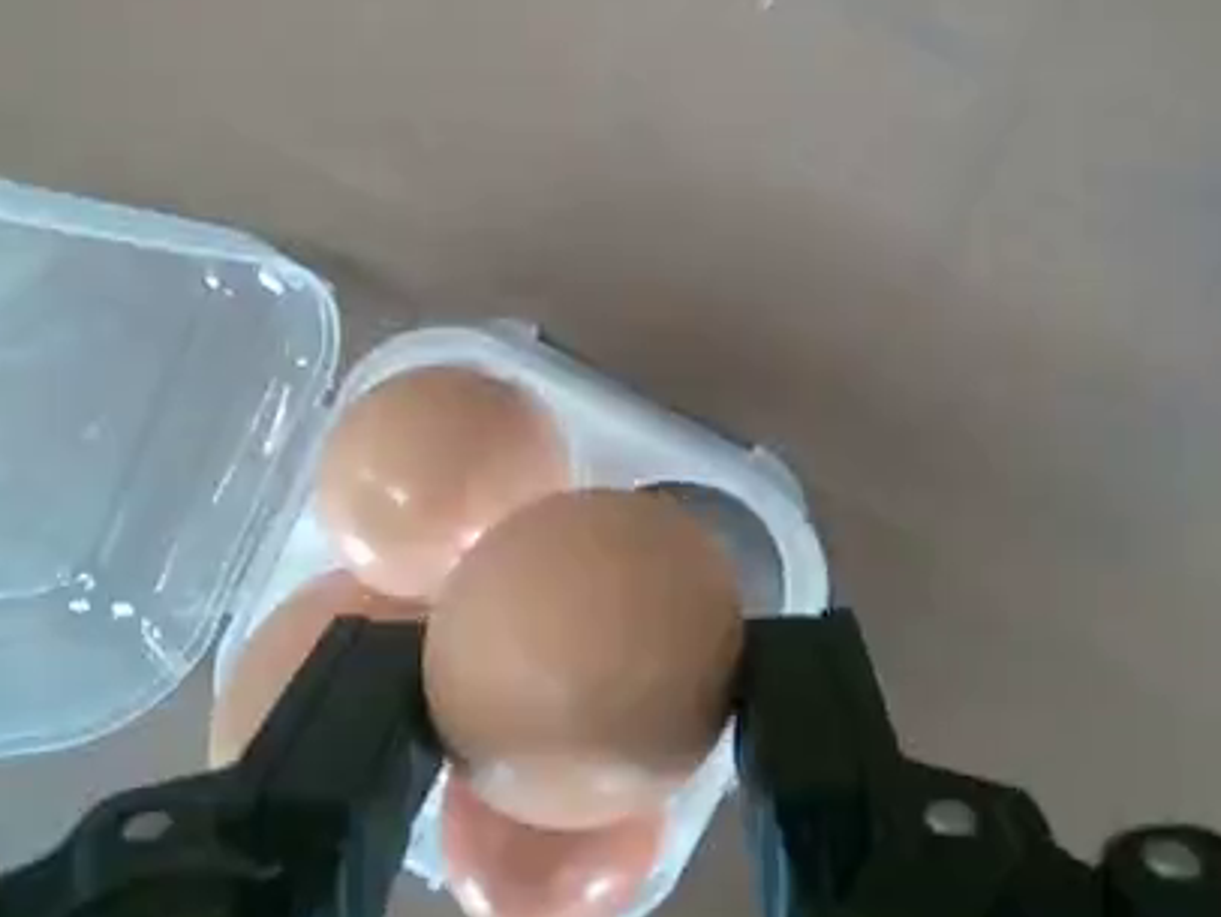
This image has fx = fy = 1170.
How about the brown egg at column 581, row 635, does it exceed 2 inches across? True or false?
false
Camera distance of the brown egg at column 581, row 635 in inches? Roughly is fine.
5
